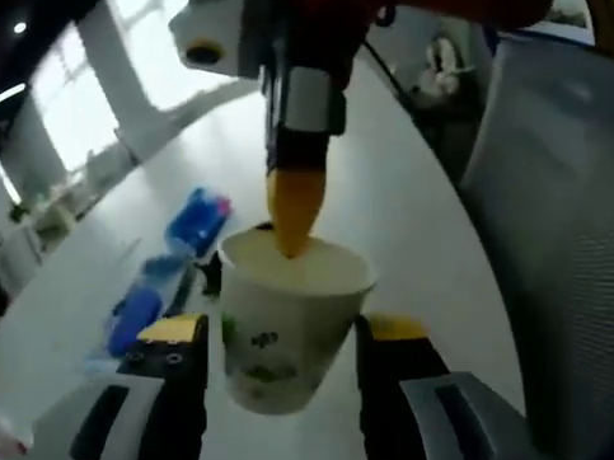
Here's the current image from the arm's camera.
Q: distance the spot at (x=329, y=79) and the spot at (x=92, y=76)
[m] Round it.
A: 3.7
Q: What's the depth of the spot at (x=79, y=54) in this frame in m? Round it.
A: 1.8
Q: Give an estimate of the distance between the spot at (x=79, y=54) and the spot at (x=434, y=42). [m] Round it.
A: 3.8
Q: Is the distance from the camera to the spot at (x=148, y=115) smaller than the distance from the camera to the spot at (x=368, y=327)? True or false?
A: false
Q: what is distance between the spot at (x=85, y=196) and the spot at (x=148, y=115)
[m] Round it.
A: 1.7
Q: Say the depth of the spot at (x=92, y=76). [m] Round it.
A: 2.1
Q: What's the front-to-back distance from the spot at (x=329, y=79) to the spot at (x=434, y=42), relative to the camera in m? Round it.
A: 1.2
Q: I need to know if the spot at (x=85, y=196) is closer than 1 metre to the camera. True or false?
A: false
